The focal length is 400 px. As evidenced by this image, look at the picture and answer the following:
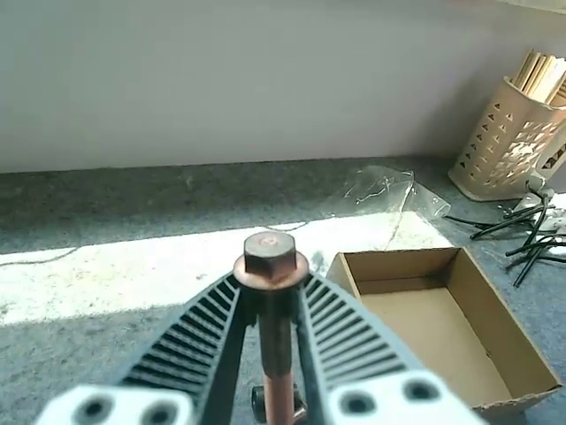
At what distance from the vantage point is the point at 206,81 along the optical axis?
44.6cm

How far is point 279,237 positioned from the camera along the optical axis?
118mm

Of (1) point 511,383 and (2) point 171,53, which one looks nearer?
(1) point 511,383

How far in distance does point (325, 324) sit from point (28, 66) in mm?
410

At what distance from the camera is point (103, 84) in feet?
1.348

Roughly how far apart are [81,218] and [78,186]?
53 millimetres

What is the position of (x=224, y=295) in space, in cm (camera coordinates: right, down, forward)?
(-1.6, 2.3, 11.1)

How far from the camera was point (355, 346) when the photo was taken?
8.9cm

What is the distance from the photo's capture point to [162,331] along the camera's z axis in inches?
3.83

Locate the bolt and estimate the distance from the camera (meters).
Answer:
(275, 336), 0.114 meters

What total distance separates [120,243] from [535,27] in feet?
2.029

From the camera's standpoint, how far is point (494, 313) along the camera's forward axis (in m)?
0.377

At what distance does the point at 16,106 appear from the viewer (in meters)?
0.396

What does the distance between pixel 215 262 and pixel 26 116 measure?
0.242 m

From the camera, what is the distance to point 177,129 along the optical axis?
0.473m

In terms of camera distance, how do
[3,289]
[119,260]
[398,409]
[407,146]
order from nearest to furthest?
[398,409] < [3,289] < [119,260] < [407,146]

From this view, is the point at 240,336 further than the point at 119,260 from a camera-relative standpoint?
No

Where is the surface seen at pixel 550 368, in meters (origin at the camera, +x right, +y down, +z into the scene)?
(0.219, 0.129, 0.326)
